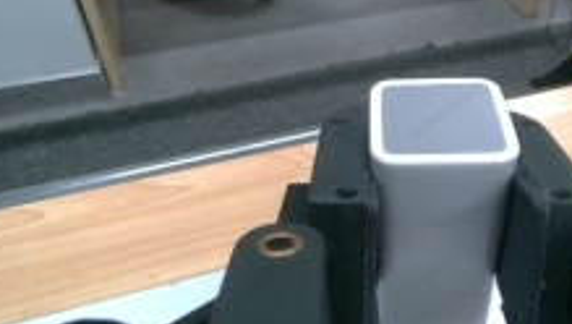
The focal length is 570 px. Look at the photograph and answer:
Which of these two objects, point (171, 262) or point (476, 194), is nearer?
point (476, 194)

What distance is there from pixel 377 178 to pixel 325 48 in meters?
1.47

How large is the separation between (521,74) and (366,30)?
1.454 ft

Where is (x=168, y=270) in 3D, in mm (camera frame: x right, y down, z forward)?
(-62, 59, 327)

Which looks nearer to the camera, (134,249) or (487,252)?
(487,252)

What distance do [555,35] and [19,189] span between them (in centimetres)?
138.6

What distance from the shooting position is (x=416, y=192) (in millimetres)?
86

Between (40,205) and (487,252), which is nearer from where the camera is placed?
(487,252)

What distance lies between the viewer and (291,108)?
135.9 centimetres

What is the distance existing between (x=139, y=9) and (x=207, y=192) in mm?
1470

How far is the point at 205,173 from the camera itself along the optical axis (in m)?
0.38

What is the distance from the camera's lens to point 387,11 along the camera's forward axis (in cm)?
163.5

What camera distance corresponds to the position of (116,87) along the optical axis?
55.83 inches

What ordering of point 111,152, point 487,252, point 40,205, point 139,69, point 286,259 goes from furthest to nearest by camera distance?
point 139,69 → point 111,152 → point 40,205 → point 487,252 → point 286,259

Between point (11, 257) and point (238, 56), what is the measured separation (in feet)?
3.99

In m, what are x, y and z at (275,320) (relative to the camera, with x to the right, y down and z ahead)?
(-0.001, 0.016, 0.060)

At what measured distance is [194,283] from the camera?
0.975ft

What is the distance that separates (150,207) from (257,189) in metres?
0.07

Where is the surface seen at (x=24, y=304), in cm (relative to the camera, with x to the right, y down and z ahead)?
(-13.3, 7.3, 32.1)

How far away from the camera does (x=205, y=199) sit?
0.36 metres

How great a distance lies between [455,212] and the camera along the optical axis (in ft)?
0.29

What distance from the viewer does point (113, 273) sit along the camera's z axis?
33.0 centimetres

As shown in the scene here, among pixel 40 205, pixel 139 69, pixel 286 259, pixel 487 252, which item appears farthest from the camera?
pixel 139 69
